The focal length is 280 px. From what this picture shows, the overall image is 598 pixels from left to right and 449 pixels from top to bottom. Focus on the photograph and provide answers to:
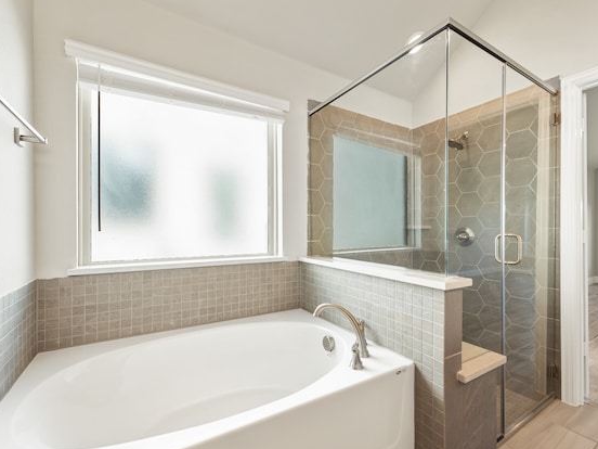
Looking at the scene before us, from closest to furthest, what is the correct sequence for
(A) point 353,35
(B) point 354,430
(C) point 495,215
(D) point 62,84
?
(B) point 354,430 → (D) point 62,84 → (C) point 495,215 → (A) point 353,35

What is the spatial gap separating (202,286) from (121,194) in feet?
2.28

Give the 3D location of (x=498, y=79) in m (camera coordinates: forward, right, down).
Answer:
(1.76, 1.26, -0.91)

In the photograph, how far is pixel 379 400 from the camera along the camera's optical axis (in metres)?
1.14

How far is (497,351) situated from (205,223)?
1.92 m

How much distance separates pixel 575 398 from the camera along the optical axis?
1.70 meters

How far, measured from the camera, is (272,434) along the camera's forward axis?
2.98ft

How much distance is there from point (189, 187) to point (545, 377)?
261 centimetres

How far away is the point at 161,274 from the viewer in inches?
65.5

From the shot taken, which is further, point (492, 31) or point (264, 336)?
point (492, 31)

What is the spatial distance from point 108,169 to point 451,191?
196cm

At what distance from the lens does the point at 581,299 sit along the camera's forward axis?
5.57 ft

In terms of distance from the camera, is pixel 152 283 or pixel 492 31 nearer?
pixel 152 283

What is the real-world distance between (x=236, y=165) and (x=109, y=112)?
76cm

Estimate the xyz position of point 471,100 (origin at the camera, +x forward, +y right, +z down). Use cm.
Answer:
(179, 111, -80)

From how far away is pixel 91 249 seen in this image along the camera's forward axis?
5.08 feet

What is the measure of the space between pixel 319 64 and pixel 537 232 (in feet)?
6.37

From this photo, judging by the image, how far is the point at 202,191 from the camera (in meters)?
1.87

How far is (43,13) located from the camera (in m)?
1.38

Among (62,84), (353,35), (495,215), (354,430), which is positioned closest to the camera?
(354,430)

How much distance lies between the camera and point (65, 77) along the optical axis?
1.43 m

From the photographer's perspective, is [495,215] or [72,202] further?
[495,215]

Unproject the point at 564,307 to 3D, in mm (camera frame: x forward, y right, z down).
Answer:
(1728, 1658, 516)
